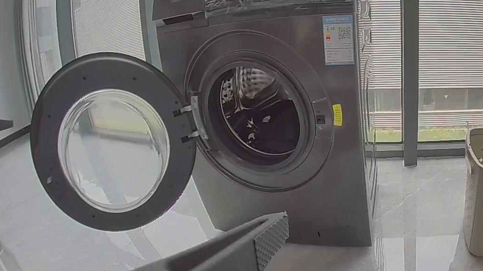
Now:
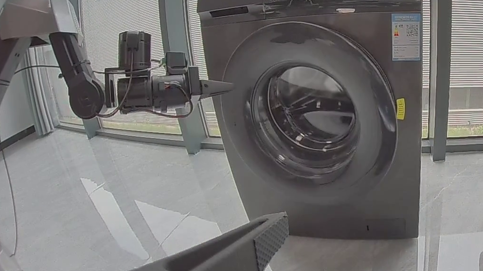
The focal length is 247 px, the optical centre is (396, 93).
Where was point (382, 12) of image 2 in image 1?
[313, 14]
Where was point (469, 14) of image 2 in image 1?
[441, 13]
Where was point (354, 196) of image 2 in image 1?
[303, 202]
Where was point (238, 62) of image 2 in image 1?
[188, 67]
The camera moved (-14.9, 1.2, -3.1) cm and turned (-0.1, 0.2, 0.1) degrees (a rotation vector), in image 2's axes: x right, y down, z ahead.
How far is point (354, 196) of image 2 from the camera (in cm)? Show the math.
In image 1: (303, 202)
Lens distortion: too large to triangulate
Depth by eye: about 68.1 cm
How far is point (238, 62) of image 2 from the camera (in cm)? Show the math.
In image 1: (188, 67)
Lens distortion: too large to triangulate
Depth by eye: about 56.8 cm
